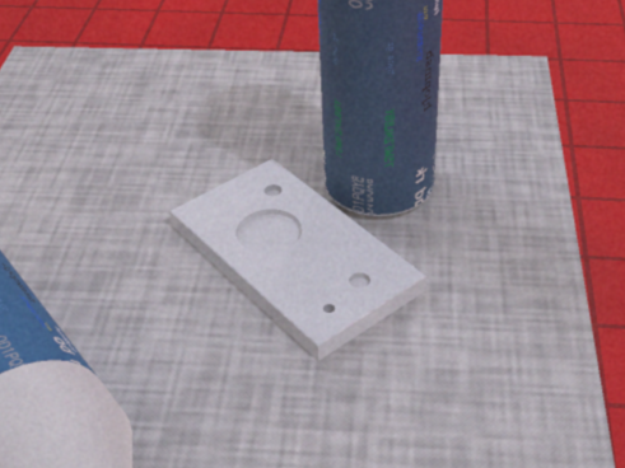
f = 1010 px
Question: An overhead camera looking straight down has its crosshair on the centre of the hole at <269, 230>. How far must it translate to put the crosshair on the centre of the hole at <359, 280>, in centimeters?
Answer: 5.2

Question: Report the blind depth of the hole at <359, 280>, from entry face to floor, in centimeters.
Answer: 0.3

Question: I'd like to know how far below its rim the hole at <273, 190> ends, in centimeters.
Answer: 0.4

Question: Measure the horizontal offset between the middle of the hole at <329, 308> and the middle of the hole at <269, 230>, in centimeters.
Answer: 5.6

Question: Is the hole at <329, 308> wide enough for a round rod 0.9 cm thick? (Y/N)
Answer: N

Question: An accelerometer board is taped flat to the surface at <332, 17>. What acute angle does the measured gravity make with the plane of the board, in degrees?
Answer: 0

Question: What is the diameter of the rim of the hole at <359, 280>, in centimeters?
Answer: 0.9

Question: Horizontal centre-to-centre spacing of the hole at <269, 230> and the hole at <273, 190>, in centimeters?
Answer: 2.8

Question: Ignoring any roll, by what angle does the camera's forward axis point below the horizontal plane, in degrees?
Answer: 42

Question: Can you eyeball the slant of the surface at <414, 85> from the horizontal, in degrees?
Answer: 90

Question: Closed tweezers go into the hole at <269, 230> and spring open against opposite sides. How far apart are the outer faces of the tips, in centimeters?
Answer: 3.0

